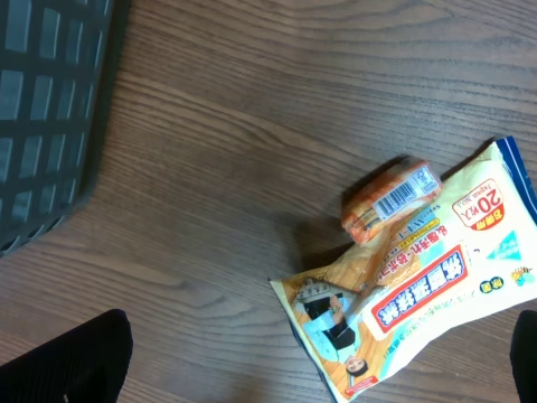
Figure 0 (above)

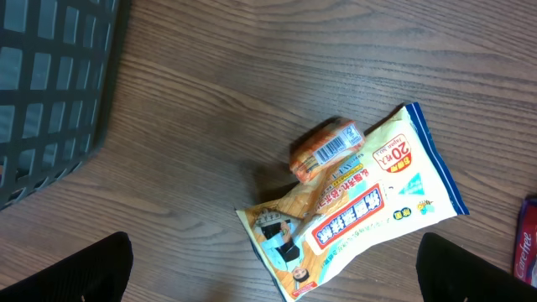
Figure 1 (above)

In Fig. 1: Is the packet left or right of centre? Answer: right
